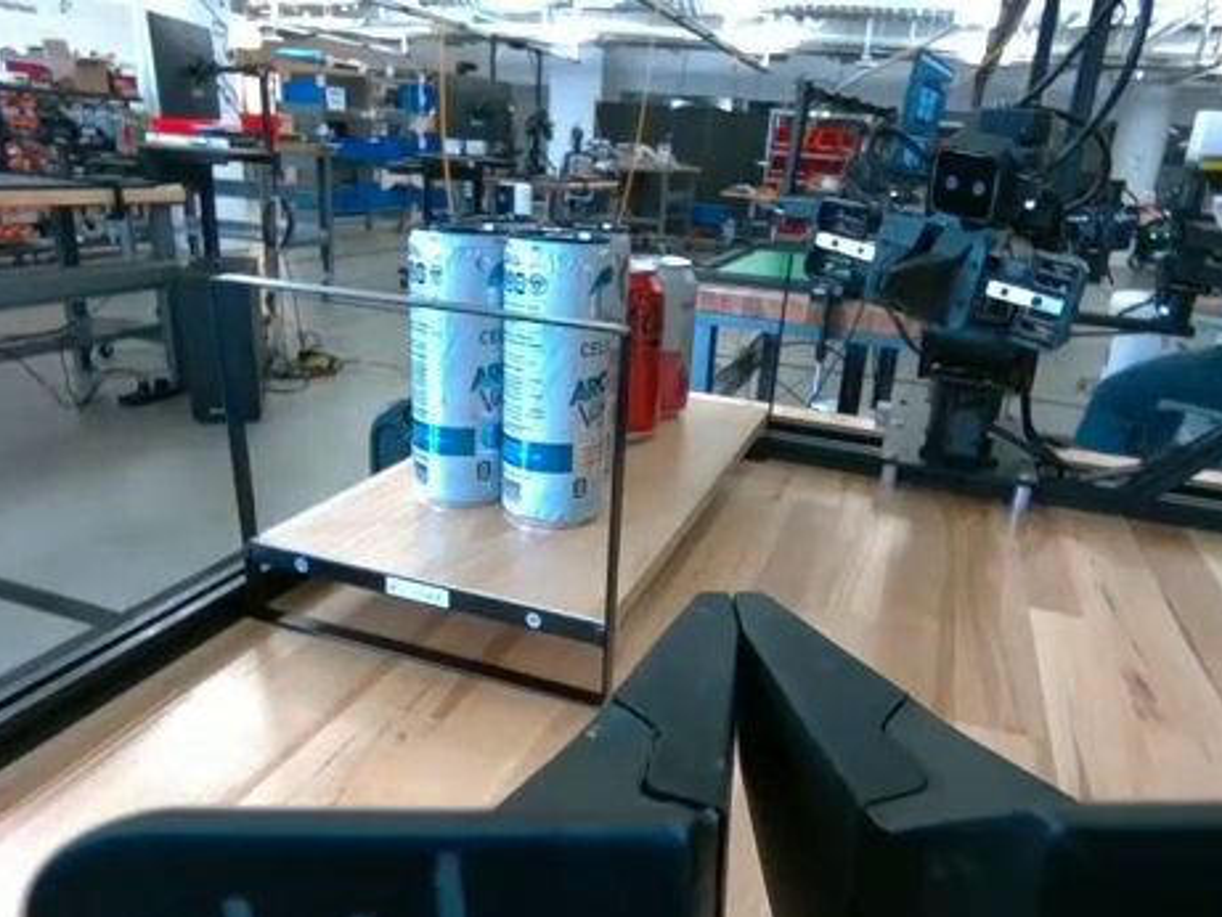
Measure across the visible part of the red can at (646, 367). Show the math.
Real size ≈ 12.7 cm
Endpoints: (646, 261), (646, 435)
Size in the image = 435 - 261 = 174 px
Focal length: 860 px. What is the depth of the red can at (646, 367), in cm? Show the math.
Distance = focal length × real size / size in the image = 860 × 12.7 / 174 = 62.8 cm
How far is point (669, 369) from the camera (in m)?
0.67
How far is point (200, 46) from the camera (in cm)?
361.5
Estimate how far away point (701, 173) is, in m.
3.70
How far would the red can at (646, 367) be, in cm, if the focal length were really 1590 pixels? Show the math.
Distance = focal length × real size / size in the image = 1590 × 12.7 / 174 = 116.1 cm
